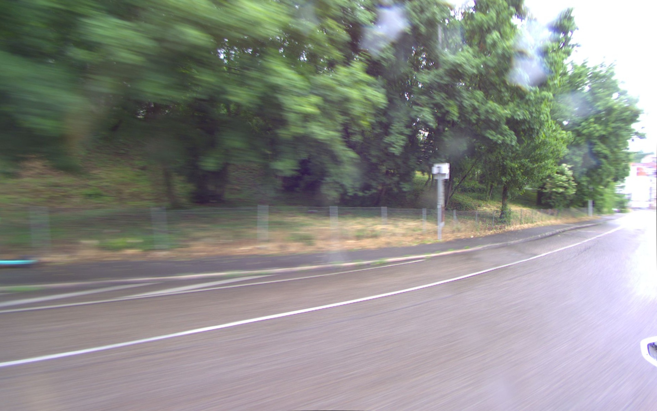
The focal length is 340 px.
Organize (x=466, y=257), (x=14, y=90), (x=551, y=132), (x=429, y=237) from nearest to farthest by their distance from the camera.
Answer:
(x=14, y=90) → (x=466, y=257) → (x=429, y=237) → (x=551, y=132)

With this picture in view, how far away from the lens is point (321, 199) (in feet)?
53.4

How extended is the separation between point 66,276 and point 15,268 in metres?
0.88

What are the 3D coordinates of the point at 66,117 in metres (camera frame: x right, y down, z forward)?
(-4.96, -1.63, 6.32)

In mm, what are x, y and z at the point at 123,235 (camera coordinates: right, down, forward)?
(-5549, 703, 9004)

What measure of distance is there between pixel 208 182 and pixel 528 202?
31.4 metres

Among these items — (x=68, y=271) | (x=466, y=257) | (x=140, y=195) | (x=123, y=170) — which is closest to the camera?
(x=68, y=271)

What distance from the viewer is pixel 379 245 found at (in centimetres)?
1181

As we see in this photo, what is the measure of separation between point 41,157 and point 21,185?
29.7ft

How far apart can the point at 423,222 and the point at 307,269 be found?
8526 millimetres

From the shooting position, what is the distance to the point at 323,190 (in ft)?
47.2

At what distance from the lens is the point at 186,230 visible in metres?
10.0

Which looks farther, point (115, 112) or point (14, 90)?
point (115, 112)

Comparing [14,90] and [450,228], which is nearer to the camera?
[14,90]

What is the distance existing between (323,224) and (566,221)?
1041 inches

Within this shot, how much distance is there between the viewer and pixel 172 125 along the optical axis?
28.7 feet

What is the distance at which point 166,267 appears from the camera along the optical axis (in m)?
7.77

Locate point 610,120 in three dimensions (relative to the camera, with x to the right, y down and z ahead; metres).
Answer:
(24.63, -7.41, 29.70)

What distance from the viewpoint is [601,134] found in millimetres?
29353

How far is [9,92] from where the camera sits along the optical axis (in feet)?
18.8

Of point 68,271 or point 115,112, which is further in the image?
point 115,112

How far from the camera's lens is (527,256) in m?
11.0

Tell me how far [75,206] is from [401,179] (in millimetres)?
13606
